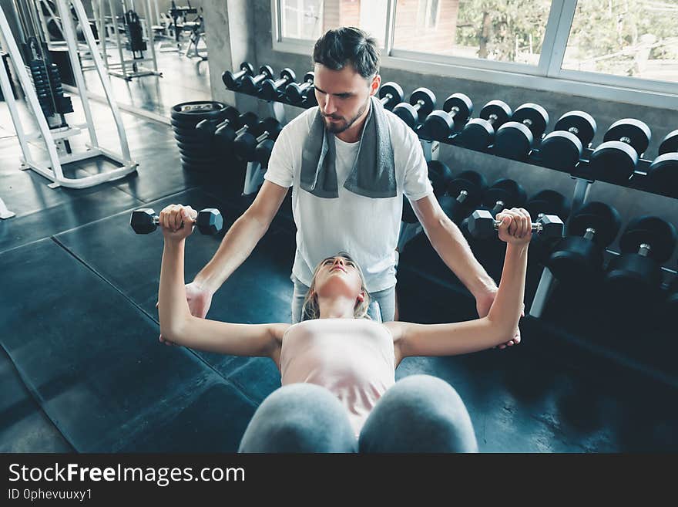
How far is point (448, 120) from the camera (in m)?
2.69
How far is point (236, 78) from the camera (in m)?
3.74
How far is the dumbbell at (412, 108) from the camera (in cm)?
297.5
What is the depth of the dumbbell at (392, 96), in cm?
309.4
